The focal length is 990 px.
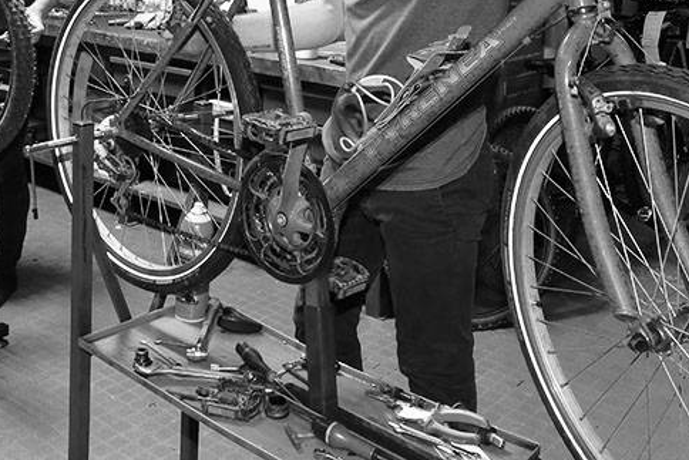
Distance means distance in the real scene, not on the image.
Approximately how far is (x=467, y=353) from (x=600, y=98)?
2.23ft

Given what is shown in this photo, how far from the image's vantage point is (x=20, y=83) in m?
2.50

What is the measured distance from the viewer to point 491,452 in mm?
1570

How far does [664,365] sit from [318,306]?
516mm

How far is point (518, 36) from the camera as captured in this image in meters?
1.53

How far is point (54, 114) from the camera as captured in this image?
2.51m

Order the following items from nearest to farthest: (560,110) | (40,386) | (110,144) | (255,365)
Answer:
(560,110)
(255,365)
(110,144)
(40,386)

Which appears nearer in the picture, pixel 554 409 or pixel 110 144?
pixel 554 409

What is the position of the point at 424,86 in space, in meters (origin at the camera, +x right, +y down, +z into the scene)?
(0.13, -0.24, 1.69)

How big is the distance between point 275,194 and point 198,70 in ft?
1.58

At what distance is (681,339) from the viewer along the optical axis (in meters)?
1.49

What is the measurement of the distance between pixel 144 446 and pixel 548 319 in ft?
5.30

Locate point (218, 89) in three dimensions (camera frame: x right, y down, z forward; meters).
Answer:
(-0.28, -0.31, 2.19)

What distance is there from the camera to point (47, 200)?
15.4 feet

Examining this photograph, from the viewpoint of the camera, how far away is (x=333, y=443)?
5.15ft

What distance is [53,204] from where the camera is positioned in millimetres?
4608

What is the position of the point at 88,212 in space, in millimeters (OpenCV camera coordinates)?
(-456, -28, 1736)

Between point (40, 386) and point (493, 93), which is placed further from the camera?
point (40, 386)

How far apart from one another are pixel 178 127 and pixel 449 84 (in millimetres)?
737

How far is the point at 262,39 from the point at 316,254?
1.42 metres

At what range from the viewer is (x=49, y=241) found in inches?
161

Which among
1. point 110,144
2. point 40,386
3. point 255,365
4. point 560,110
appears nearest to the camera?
point 560,110

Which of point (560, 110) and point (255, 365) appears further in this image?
point (255, 365)
